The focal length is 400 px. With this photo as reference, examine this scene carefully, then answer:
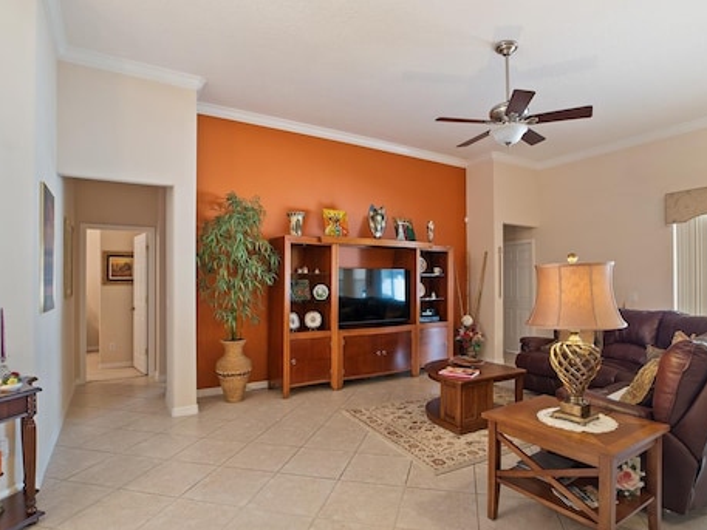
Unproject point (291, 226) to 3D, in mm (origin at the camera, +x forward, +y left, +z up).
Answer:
(4841, 725, 457)

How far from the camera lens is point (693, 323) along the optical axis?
12.5ft

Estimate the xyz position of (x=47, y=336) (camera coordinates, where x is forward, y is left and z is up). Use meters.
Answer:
(2.99, 2.21, -0.52)

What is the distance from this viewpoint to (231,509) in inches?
89.8

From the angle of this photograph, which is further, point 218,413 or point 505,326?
point 505,326

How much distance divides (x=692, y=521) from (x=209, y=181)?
4862 millimetres

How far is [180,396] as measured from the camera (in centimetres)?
389

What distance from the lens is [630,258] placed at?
5.40 m

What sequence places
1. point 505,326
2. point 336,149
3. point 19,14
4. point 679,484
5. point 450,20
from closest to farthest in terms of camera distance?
point 679,484
point 19,14
point 450,20
point 336,149
point 505,326

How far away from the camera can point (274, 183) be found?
4983mm

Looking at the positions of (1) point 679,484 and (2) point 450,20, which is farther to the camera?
(2) point 450,20

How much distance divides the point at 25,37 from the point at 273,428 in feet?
10.6

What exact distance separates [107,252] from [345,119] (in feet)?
14.9

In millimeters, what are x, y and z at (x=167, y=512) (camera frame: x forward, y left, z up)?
(2262, 1043, -1402)

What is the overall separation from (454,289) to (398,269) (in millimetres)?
1250

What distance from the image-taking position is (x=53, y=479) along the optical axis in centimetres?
267

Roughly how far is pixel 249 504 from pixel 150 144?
316 cm

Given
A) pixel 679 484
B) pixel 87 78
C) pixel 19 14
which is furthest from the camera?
pixel 87 78

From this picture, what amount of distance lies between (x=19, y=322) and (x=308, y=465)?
2.01m

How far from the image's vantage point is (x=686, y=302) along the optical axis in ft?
15.9

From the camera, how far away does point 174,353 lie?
3918 mm

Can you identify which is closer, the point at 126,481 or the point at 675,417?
the point at 675,417

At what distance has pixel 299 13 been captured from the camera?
9.74ft
